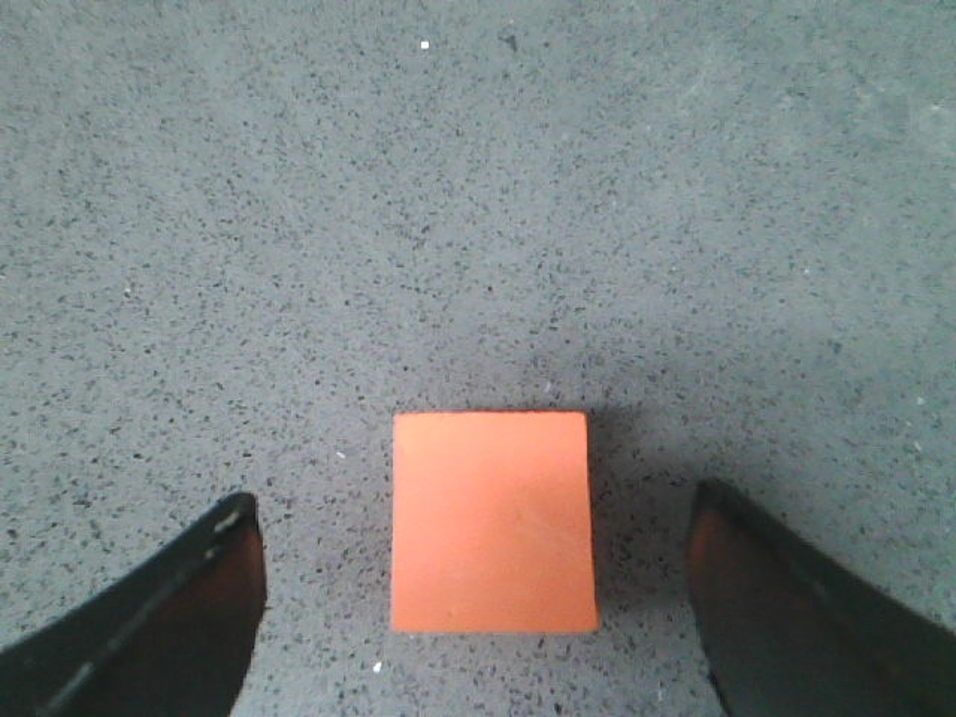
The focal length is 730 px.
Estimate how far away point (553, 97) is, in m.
0.347
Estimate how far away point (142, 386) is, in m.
0.293
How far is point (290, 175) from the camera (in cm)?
32.9
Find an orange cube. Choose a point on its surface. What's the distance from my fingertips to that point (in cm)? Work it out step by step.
Where the fingertips would meet: pixel (491, 543), depth ~ 11.7 cm
Orange cube: pixel (493, 556), depth ~ 21.2 cm
Ahead = object depth - fingertip depth = 21.2 - 11.7 = 9.5 cm
Right of the fingertips ~ 0.3 cm
Down from the fingertips ~ 3.0 cm
Distance = sqrt(ahead**2 + right**2 + down**2) = sqrt(9.5**2 + 0.3**2 + 3.0**2) = 10.0 cm
